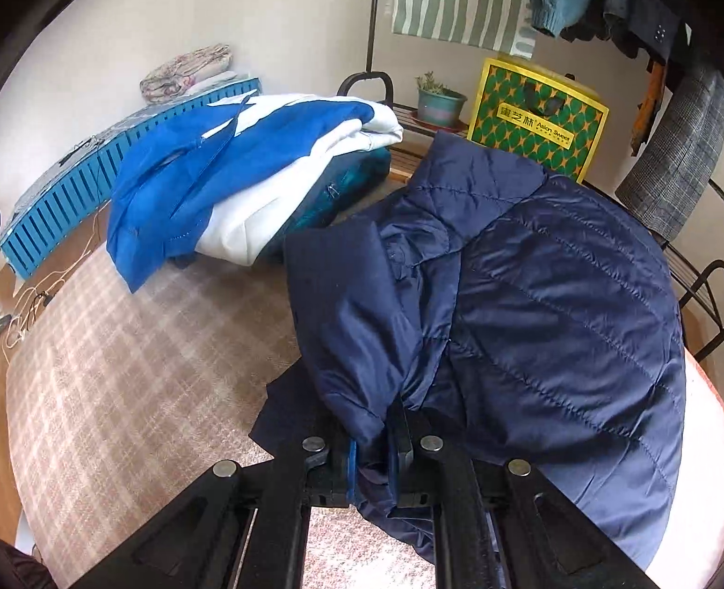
Looking through the camera, the pink checked rug at x=144, y=362 is about 187 millimetres away.
Along the camera's viewing axis, the navy puffer jacket at x=565, y=305 is 130 millimetres out.
Seen from the camera, the small potted plant at x=438, y=104 lies at a depth of 707 millimetres.
From the viewpoint of this photo, the point at x=223, y=250 is 171 millimetres away.
How much farther the point at x=511, y=150 is than the point at x=392, y=357 from the camera: 528 millimetres.
